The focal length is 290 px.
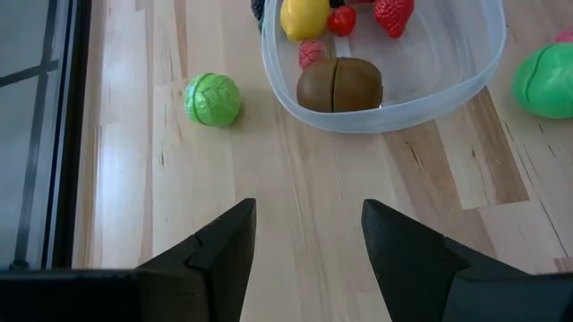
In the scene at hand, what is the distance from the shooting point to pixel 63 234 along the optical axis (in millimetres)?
290

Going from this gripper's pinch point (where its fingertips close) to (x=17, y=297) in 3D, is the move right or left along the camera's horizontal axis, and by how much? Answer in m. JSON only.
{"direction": "left", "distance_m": 0.042}

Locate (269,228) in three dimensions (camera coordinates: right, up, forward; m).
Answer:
(-0.016, -0.053, 0.240)

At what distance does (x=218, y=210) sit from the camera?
0.843 feet

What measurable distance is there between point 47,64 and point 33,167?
0.14m

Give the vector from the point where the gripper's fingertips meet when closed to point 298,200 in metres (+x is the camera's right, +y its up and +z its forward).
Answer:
(-0.002, -0.011, 0.130)

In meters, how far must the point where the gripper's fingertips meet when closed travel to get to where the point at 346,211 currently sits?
0.12

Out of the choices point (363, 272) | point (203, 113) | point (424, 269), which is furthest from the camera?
point (203, 113)

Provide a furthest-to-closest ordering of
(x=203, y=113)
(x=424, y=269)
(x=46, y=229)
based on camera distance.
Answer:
(x=46, y=229) → (x=203, y=113) → (x=424, y=269)

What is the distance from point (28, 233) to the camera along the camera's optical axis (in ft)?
0.98

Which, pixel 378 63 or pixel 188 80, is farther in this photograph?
pixel 188 80

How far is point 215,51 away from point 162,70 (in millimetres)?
66

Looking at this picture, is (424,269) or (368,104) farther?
(368,104)

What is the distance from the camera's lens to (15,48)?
39.6 cm

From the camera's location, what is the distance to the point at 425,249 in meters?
0.07

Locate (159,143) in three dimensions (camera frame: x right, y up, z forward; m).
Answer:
(-0.132, 0.021, 0.295)

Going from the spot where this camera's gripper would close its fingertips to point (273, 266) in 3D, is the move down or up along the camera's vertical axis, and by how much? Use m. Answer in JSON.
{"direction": "down", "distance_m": 0.063}

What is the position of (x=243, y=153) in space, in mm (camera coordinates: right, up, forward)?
(-42, 10, 266)

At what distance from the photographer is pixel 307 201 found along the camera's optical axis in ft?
0.78

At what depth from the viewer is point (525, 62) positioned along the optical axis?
0.20 meters

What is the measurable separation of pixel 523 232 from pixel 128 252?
0.32 metres

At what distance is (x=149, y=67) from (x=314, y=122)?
216 mm

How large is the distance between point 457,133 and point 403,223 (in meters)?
0.17

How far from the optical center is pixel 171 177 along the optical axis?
280 mm

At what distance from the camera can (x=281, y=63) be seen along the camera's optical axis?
0.28m

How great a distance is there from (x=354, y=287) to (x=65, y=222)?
29.2 centimetres

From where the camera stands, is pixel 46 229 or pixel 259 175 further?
pixel 46 229
